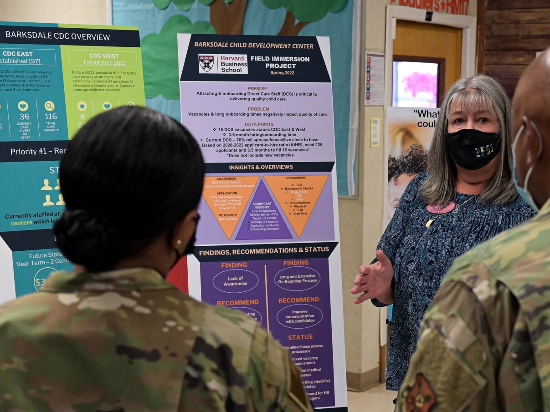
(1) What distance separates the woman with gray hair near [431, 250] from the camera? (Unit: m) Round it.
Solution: About 3.56 metres from the camera.
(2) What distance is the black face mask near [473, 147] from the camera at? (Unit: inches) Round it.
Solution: Depth: 139 inches.
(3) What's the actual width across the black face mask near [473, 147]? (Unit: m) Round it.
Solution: About 0.15 metres across.
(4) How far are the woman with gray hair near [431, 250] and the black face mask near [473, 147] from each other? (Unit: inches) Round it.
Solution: That's roughly 12 inches.
